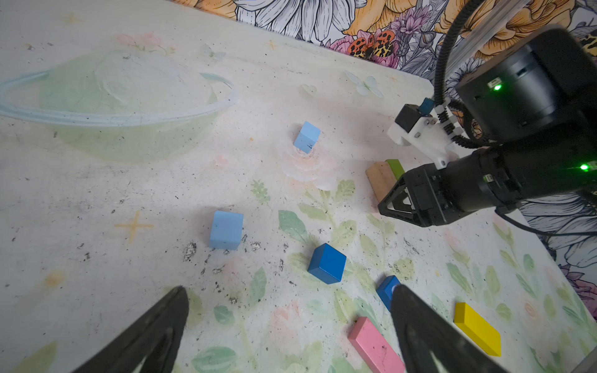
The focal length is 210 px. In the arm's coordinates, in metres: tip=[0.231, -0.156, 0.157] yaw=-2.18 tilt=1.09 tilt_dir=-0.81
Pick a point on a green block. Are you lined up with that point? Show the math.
Green block: at (395, 163)
Going straight down, the gripper lands at: (237, 317)
Gap right in the image ≈ 0.243 m
Gap up in the image ≈ 0.216 m
Image right, in the arm's axes = (cos(yaw), sin(yaw)) = (cos(-2.18), sin(-2.18)) = (-0.572, -0.820)
Image up, in the arm's axes = (-sin(yaw), cos(yaw)) = (0.820, -0.572)
Move = gap right × image right + gap up × image up = 0.243 × (-0.572, -0.820) + 0.216 × (0.820, -0.572) = (0.038, -0.323) m
New position = tip + move = (0.231, -0.156) + (0.038, -0.323) = (0.269, -0.479) m
Length of the move = √(0.038² + (-0.323)²) = 0.325 m
Lined up (within 0.02 m)? 0.325 ≥ 0.02, so no
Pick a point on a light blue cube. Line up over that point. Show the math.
Light blue cube: at (227, 227)
Going straight down, the gripper lands at: (237, 317)
Gap right in the image ≈ -0.025 m
Gap up in the image ≈ 0.073 m
Image right, in the arm's axes = (cos(yaw), sin(yaw)) = (cos(-2.18), sin(-2.18)) = (-0.572, -0.820)
Image up, in the arm's axes = (-sin(yaw), cos(yaw)) = (0.820, -0.572)
Move = gap right × image right + gap up × image up = -0.025 × (-0.572, -0.820) + 0.073 × (0.820, -0.572) = (0.074, -0.021) m
New position = tip + move = (0.231, -0.156) + (0.074, -0.021) = (0.305, -0.177) m
Length of the move = √(0.074² + (-0.021)²) = 0.077 m
Lined up before the move (within 0.02 m)? 0.077 ≥ 0.02, so no
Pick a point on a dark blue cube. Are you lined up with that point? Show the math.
Dark blue cube: at (388, 281)
Going straight down, the gripper lands at: (237, 317)
Gap right in the image ≈ 0.188 m
Gap up in the image ≈ 0.036 m
Image right, in the arm's axes = (cos(yaw), sin(yaw)) = (cos(-2.18), sin(-2.18)) = (-0.572, -0.820)
Image up, in the arm's axes = (-sin(yaw), cos(yaw)) = (0.820, -0.572)
Move = gap right × image right + gap up × image up = 0.188 × (-0.572, -0.820) + 0.036 × (0.820, -0.572) = (-0.078, -0.175) m
New position = tip + move = (0.231, -0.156) + (-0.078, -0.175) = (0.153, -0.331) m
Length of the move = √((-0.078)² + (-0.175)²) = 0.192 m
Lined up (within 0.02 m)? 0.192 ≥ 0.02, so no
